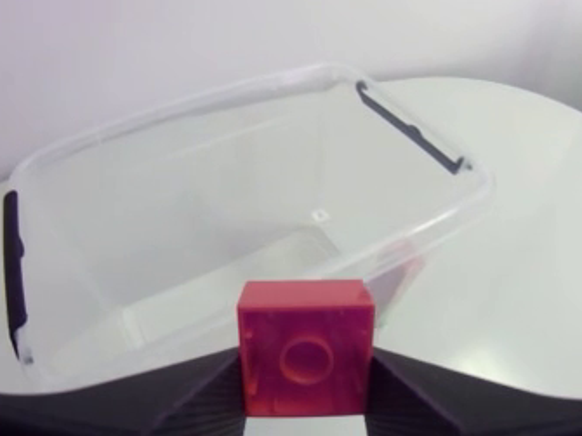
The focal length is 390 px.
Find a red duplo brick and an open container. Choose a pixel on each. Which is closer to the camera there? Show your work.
Red duplo brick: at (304, 336), depth ≈ 9.2 cm
Open container: at (457, 183), depth ≈ 25.0 cm
Comparison: 9.2 < 25.0
Answer: red duplo brick
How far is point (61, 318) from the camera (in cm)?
19.3
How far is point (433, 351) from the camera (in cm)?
34.1
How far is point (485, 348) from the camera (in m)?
0.34
